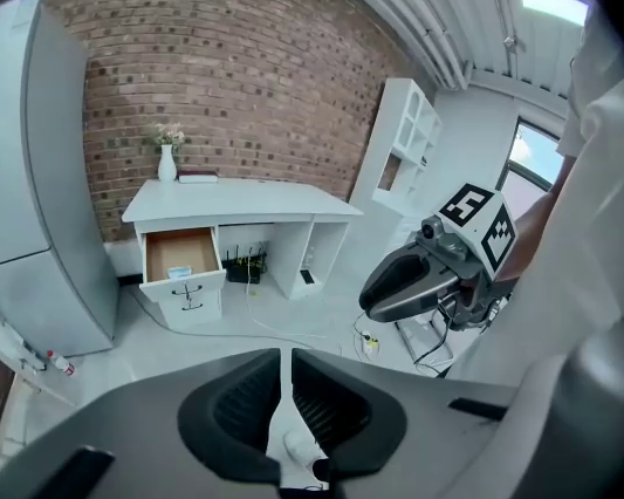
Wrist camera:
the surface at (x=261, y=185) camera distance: 1228 millimeters
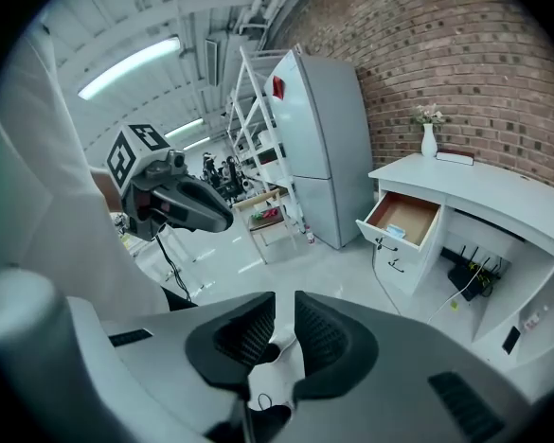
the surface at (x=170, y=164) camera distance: 177 millimeters
